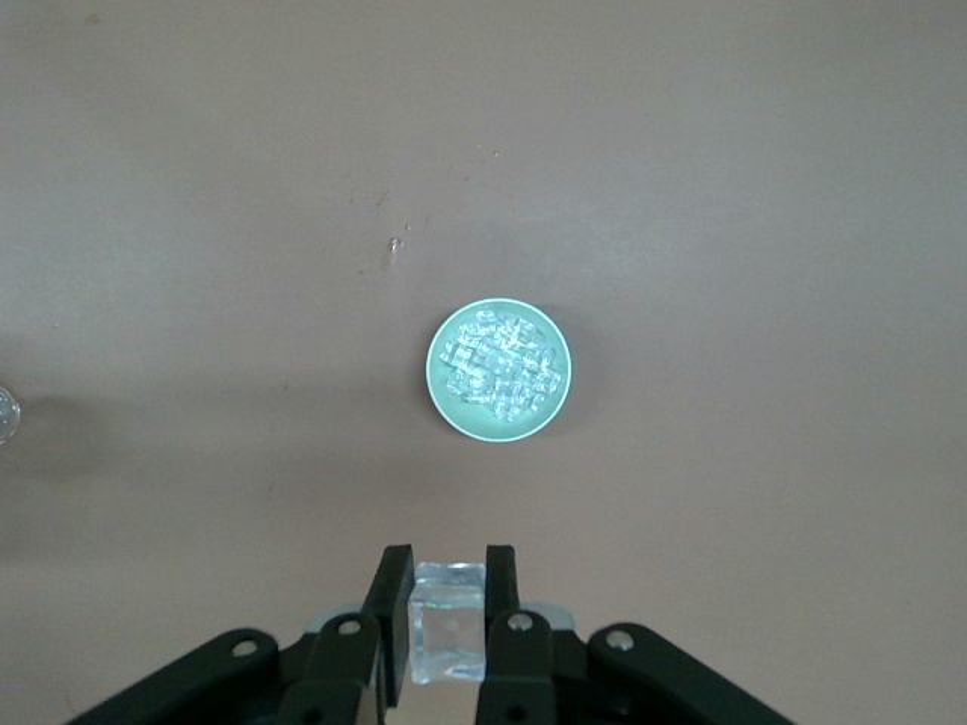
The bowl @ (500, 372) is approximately 0.138 m in width.
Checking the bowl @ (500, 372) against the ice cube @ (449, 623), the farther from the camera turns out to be the bowl.
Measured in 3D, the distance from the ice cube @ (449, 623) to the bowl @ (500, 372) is 0.437 m.
